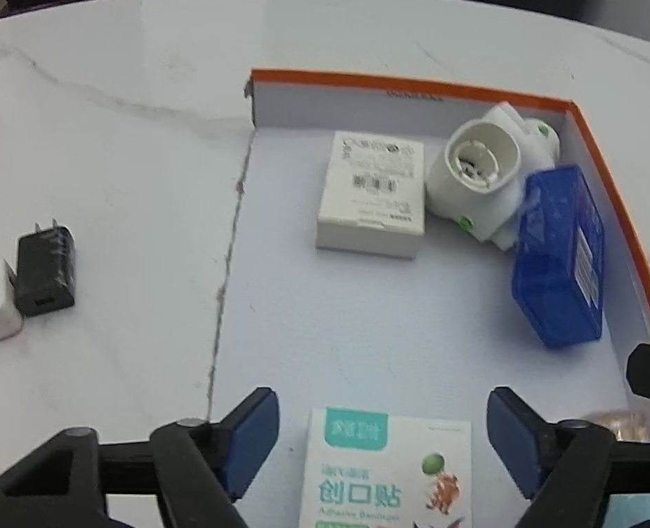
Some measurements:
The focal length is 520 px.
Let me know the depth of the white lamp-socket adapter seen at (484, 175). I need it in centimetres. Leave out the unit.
28.6
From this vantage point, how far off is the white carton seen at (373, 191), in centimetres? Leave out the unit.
28.4
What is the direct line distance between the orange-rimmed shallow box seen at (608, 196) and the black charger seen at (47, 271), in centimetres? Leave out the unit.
32.5
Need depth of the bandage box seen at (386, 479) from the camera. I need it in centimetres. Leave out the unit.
18.8
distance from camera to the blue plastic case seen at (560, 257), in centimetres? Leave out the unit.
22.1
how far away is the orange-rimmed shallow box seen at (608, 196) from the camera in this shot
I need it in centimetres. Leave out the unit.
27.7
